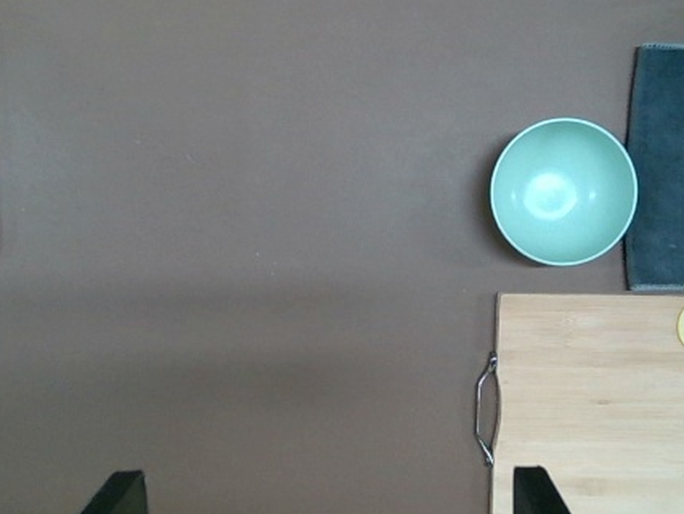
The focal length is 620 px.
How far are the spot at (37, 92) and the spot at (66, 370) from each other, in mm? Answer: Best guess: 280 mm.
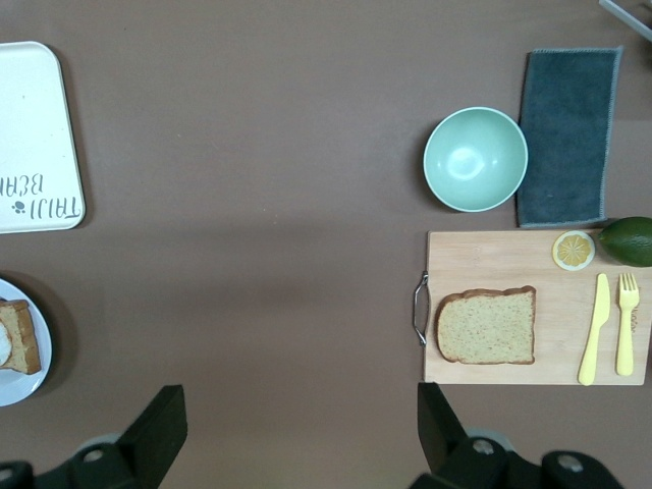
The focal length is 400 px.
How far are the spot at (340, 20) and the spot at (389, 69) from each other, in mm? Answer: Best guess: 92 mm.
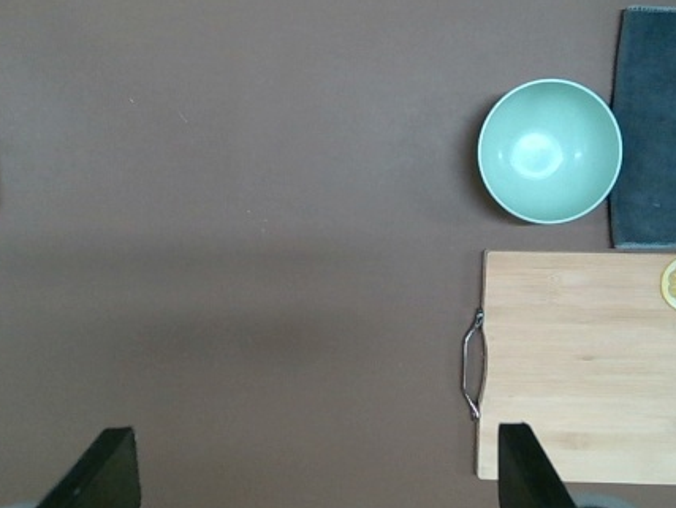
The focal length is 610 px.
How far are the spot at (228, 334) and the spot at (263, 375) from each other, in mm? Answer: Best guess: 56 mm.
